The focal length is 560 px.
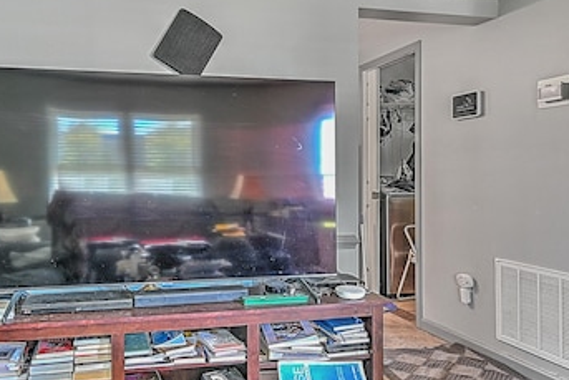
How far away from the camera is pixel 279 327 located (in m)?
2.38

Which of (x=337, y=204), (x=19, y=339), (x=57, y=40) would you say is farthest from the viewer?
(x=337, y=204)

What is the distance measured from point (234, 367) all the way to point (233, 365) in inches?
1.3

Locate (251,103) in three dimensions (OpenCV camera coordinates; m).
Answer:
(-0.14, -0.36, 2.36)

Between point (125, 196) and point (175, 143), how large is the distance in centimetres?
29

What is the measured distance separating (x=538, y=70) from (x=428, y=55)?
93 cm

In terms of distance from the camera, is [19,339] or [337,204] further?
[337,204]

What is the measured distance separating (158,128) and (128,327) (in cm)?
78

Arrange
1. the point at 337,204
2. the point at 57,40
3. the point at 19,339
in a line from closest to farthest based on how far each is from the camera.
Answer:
the point at 19,339, the point at 57,40, the point at 337,204

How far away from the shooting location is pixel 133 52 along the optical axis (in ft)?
8.09

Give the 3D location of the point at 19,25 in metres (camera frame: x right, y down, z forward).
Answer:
(-1.14, -0.71, 2.29)

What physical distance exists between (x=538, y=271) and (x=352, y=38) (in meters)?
1.44

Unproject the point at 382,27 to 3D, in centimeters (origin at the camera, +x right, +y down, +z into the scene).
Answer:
(69, -116, 410)

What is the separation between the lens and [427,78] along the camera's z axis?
3.78 metres

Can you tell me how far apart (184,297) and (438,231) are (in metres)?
2.00

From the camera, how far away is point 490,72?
3213 millimetres

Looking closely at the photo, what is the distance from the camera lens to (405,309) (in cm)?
447

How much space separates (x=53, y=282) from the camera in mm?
2121

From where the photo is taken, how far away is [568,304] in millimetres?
2740

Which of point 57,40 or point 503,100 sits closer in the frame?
point 57,40

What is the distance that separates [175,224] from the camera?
2272mm

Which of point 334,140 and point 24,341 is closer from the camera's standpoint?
point 24,341

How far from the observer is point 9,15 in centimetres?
227
